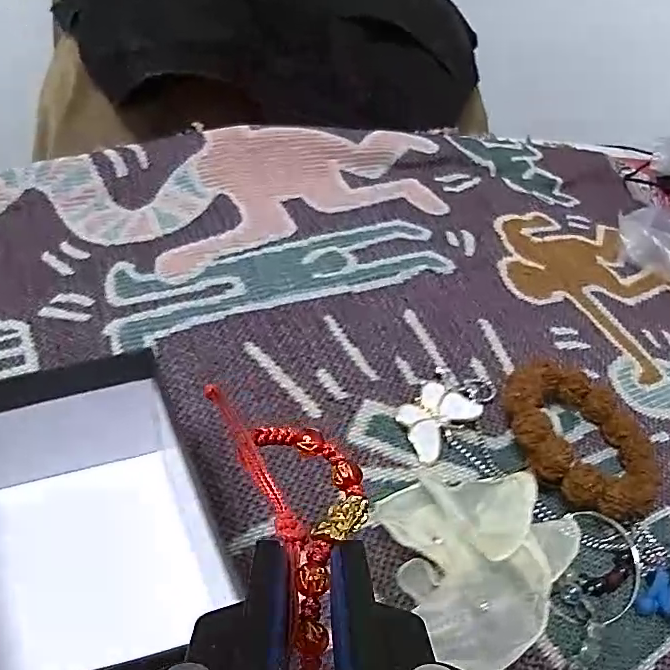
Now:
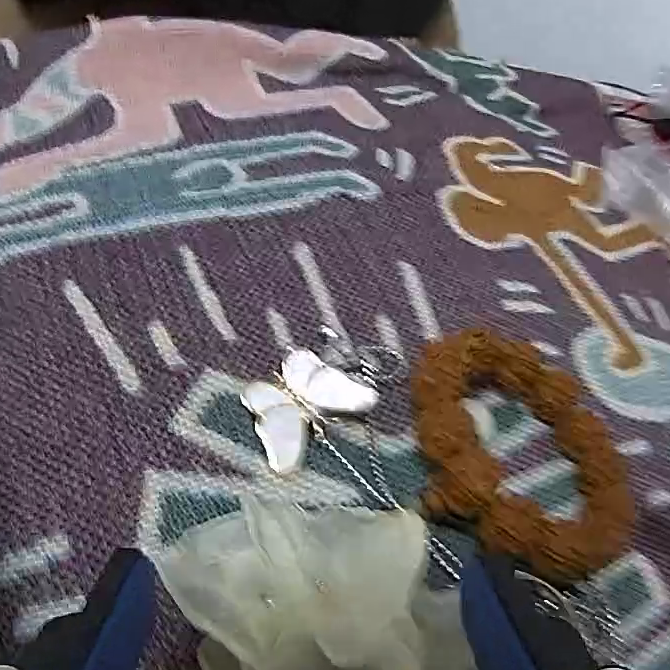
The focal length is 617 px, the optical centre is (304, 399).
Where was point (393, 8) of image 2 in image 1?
[432, 98]
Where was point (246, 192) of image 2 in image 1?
[360, 272]
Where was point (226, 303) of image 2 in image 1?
[367, 355]
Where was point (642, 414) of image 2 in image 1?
[664, 415]
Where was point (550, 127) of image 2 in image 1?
[574, 197]
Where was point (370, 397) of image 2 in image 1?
[480, 411]
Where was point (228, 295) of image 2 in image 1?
[367, 350]
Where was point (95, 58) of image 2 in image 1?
[212, 162]
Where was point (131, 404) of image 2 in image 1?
[318, 425]
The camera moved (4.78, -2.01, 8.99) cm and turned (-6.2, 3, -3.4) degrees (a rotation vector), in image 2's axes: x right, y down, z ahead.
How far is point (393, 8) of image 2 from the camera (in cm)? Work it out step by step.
Match in image 1: (432, 98)
Lens distortion: too large to triangulate
Estimated depth ≈ 49.4 cm
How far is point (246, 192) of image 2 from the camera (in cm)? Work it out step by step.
Match in image 1: (360, 272)
Lens distortion: too large to triangulate
Estimated depth ≈ 27.5 cm
